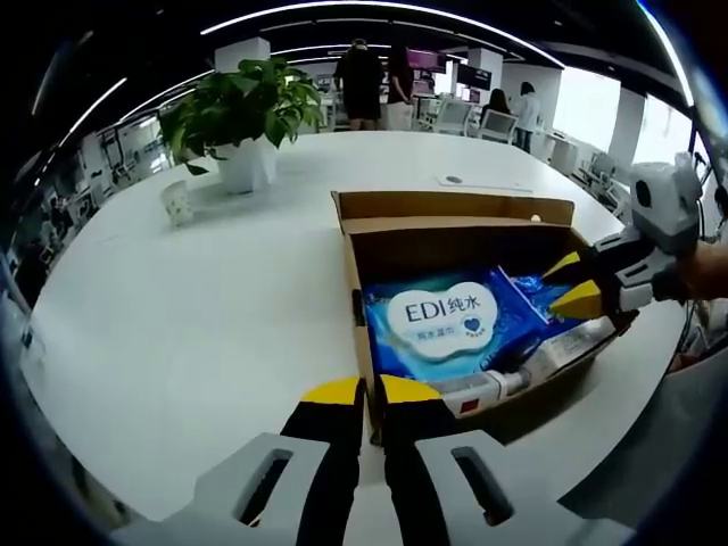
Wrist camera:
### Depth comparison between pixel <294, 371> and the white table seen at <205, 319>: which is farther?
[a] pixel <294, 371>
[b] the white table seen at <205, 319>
b

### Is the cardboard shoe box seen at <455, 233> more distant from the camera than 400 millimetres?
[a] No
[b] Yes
a

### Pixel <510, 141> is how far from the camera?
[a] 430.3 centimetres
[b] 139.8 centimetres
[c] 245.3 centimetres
c

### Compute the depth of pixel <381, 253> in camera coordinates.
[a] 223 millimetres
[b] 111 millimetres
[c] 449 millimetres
a

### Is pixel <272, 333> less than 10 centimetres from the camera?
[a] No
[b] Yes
a

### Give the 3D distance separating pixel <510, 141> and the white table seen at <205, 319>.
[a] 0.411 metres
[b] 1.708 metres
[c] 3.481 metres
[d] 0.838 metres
c

